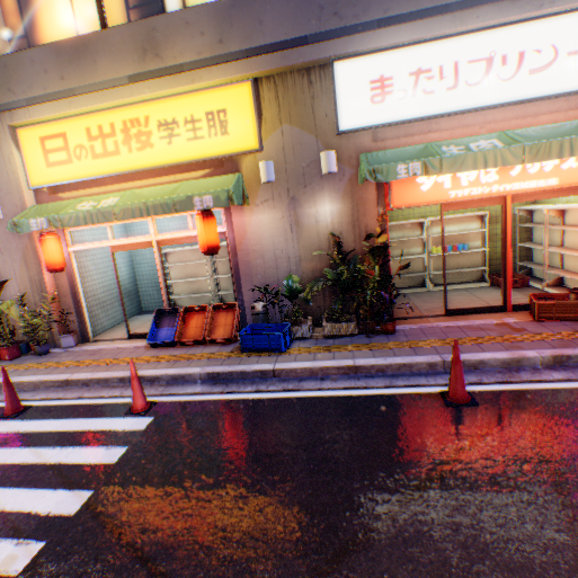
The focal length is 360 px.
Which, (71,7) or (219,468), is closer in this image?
(219,468)

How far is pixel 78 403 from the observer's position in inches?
243

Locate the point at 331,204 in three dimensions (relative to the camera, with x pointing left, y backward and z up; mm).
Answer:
(-882, -7684, 1789)

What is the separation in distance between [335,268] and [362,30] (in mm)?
4500

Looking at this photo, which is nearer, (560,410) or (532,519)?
(532,519)

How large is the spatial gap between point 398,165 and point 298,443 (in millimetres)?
4876

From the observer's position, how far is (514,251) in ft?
34.0

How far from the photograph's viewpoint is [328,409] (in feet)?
17.0

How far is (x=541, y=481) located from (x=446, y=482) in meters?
0.84

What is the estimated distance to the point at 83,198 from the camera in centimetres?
801

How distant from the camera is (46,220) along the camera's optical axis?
7.42 meters

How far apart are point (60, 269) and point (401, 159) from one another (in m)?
8.06

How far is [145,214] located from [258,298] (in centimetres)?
289

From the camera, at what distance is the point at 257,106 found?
7362 millimetres

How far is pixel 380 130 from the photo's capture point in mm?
7513

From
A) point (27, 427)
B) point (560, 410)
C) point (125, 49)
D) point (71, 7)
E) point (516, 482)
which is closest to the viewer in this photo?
point (516, 482)

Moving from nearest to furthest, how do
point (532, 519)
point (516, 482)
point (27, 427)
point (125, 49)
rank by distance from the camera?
point (532, 519), point (516, 482), point (27, 427), point (125, 49)

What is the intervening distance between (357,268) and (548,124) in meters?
4.33

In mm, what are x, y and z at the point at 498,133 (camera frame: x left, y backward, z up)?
(-3818, -6831, 2854)

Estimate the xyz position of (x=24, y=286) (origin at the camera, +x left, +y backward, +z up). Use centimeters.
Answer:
(664, -865, 6)

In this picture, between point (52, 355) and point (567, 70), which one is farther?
point (52, 355)

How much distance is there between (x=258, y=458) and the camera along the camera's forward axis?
427 cm

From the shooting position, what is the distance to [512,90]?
6.76 meters
